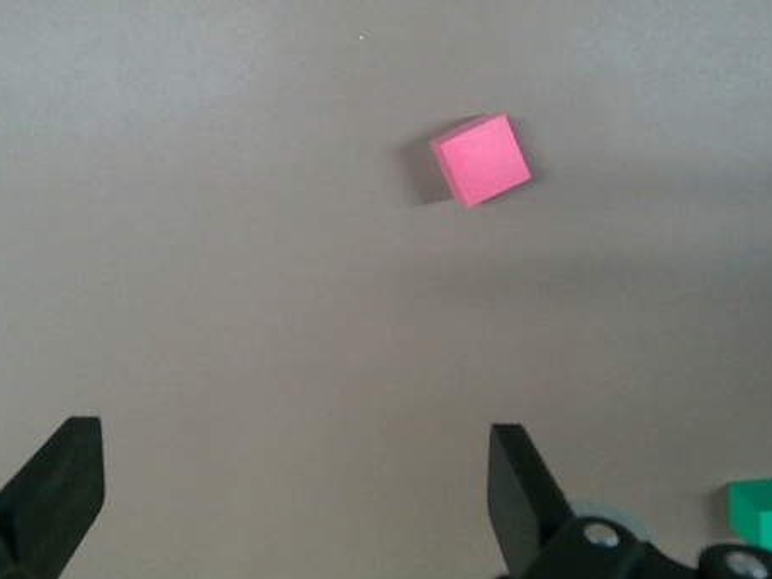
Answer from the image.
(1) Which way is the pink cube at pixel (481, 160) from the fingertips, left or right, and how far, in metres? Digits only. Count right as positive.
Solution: +0.129
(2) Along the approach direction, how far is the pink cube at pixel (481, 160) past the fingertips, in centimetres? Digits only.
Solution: 39.3
